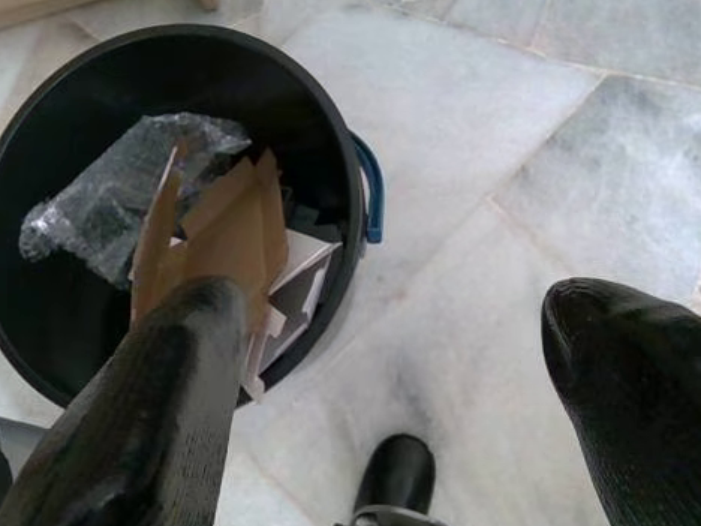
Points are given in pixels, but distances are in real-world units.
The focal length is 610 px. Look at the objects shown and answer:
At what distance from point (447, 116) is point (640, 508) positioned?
649 mm

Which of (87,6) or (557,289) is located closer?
(557,289)

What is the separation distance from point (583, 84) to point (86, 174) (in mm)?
526

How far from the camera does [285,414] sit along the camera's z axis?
64.5cm

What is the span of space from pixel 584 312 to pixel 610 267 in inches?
23.80

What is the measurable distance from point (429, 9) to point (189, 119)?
347 millimetres

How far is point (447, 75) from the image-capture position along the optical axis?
70.3 cm

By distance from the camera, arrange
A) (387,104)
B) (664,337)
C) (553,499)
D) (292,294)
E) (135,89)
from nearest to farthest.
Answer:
(664,337)
(292,294)
(135,89)
(553,499)
(387,104)

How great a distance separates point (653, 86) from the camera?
2.227 feet

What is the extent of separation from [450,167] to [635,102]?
0.207 metres

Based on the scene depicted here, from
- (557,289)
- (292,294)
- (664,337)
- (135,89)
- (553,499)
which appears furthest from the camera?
(553,499)

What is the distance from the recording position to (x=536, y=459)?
60.1 centimetres

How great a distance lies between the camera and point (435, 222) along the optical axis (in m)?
0.668

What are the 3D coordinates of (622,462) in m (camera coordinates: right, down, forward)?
(0.035, 0.026, 0.080)

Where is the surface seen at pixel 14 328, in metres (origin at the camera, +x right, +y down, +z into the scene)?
(-0.246, 0.048, 0.426)

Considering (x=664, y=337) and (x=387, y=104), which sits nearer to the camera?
(x=664, y=337)

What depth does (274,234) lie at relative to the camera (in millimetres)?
424

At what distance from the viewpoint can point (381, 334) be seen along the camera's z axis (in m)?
0.650

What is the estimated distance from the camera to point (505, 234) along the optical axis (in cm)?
66.0

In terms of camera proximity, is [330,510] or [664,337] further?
[330,510]

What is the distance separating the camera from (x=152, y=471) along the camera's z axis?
56 mm

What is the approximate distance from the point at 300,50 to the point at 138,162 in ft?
1.001

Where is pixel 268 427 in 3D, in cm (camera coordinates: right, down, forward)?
(-8.8, 17.7, 64.4)
